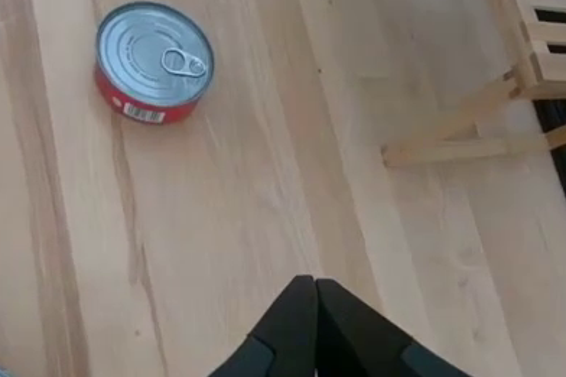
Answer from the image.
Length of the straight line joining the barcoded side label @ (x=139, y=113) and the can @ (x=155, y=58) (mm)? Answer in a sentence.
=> Between the barcoded side label @ (x=139, y=113) and the can @ (x=155, y=58), the distance is 42 millimeters.
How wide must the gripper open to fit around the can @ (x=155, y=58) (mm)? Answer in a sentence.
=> Side to side, the width of the can @ (x=155, y=58) is about 83 millimeters.
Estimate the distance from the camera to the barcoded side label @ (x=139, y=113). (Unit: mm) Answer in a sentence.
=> Relative to the camera, the barcoded side label @ (x=139, y=113) sits at a depth of 340 millimeters.
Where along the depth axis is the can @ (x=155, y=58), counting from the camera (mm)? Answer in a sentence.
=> The can @ (x=155, y=58) lies at roughly 341 millimeters from the camera.
